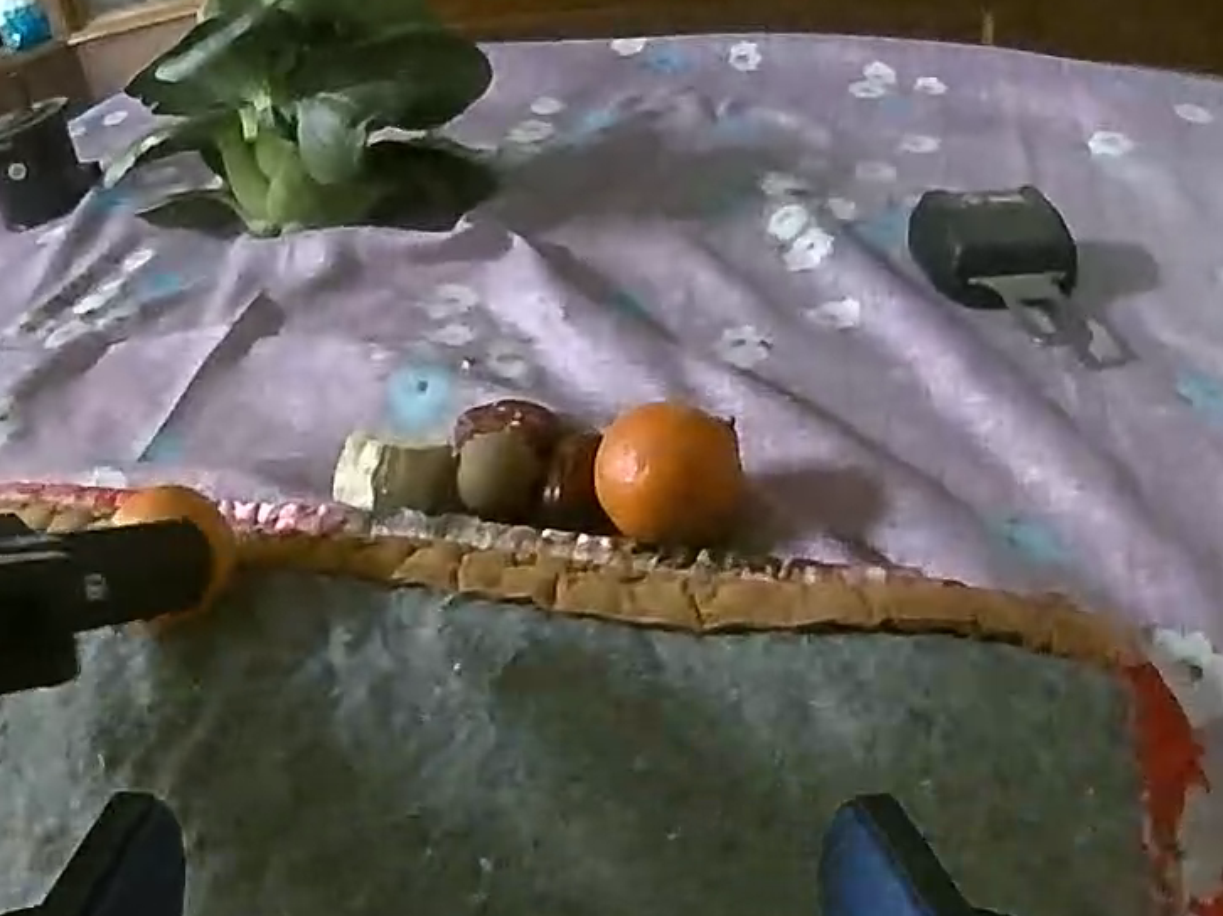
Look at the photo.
the whole orange at [669, 480] physical width: 3.4 cm
depth of the whole orange at [669, 480]: 22.9 cm
